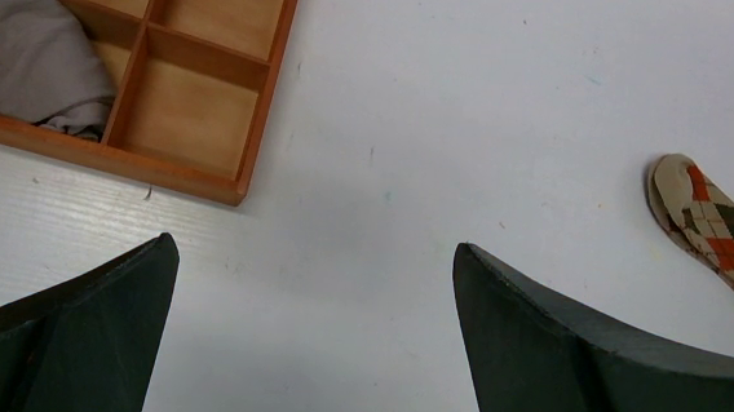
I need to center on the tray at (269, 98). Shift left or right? My answer: left.
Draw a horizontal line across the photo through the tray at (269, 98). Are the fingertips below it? Yes.
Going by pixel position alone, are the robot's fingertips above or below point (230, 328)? The robot's fingertips appear above point (230, 328) in the 2D image.
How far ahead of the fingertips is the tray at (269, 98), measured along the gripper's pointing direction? The tray at (269, 98): 17.6 centimetres.
